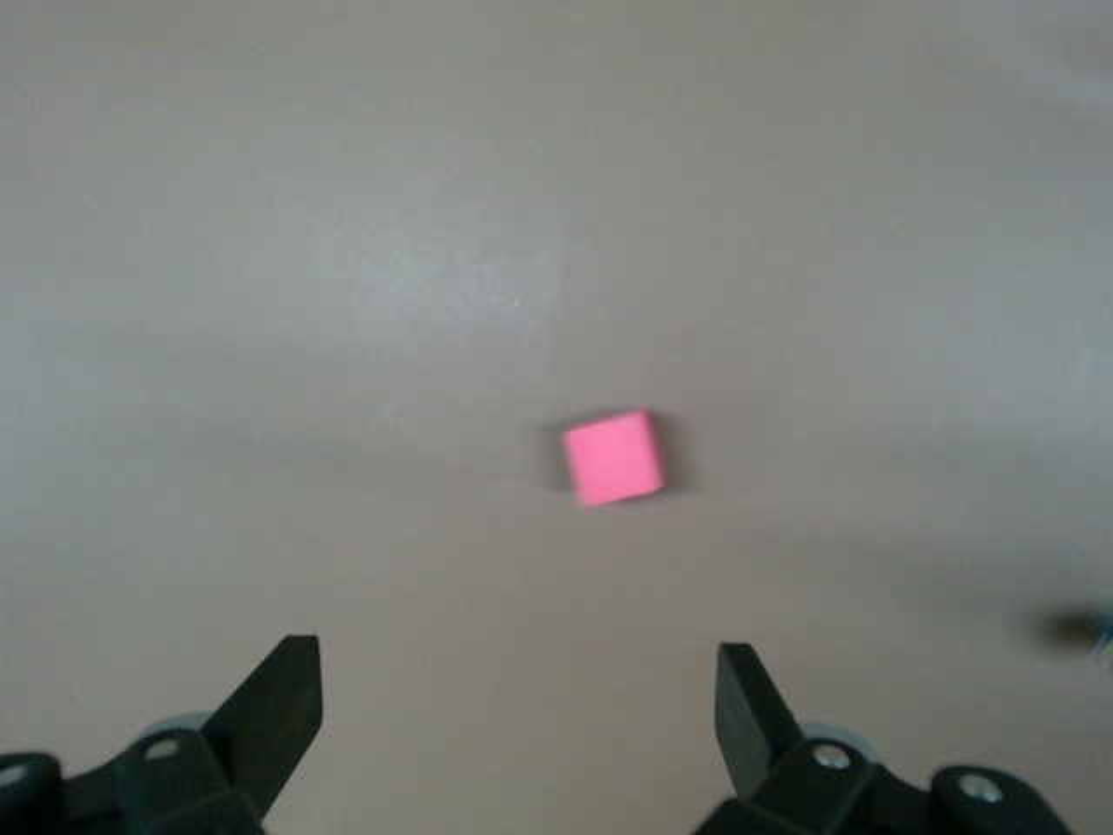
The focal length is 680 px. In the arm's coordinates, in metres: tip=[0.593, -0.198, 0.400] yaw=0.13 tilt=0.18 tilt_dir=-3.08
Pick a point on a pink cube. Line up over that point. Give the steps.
Pink cube: pixel (613, 458)
Where the gripper would land: (633, 473)
Offset right in the picture ≈ -0.016 m
Offset up in the picture ≈ 0.011 m
Picture right, in the arm's axes = (cos(yaw), sin(yaw)) = (cos(0.13), sin(0.13)) = (0.992, 0.130)
Picture up, in the arm's axes = (-sin(yaw), cos(yaw)) = (-0.130, 0.992)
Move = offset right · picture right + offset up · picture up = -0.016 · (0.992, 0.130) + 0.011 · (-0.130, 0.992) = (-0.017, 0.009) m
Goal = tip + move = (0.593, -0.198) + (-0.017, 0.009) = (0.576, -0.189) m
Length of the move = √((-0.017)² + 0.009²) = 0.019 m
Already lined up (within 0.02 m)? 0.019 < 0.02, so yes
